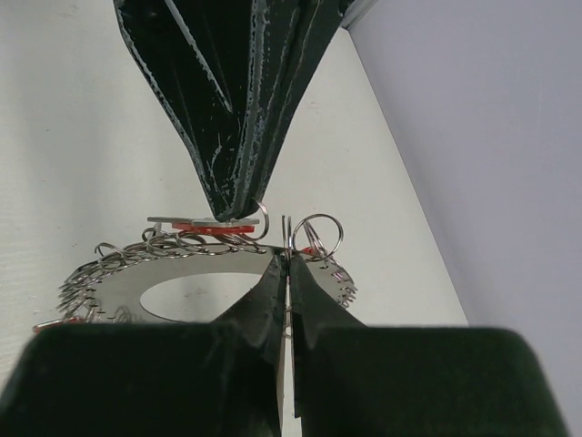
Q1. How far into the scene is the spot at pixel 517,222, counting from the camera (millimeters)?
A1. 593 mm or so.

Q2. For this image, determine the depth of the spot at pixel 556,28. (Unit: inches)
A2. Roughly 21.7 in.

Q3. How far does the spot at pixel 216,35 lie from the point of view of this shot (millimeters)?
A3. 111 mm.

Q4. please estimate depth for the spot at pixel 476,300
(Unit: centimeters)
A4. That's 64.2 cm.

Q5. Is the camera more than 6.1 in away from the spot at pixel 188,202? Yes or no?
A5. Yes

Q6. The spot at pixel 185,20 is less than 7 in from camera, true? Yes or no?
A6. Yes

